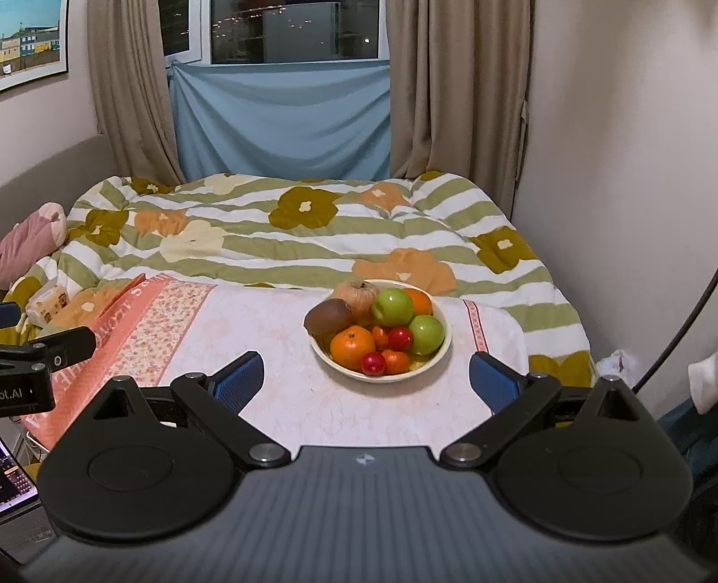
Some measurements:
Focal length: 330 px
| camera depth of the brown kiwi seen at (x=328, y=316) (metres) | 0.416 |
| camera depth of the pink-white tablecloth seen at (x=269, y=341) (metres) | 0.466 |
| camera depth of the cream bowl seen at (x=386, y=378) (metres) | 0.377 |
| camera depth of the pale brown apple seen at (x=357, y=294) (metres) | 0.451 |
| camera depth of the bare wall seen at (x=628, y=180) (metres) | 0.706 |
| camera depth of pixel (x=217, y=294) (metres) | 0.548 |
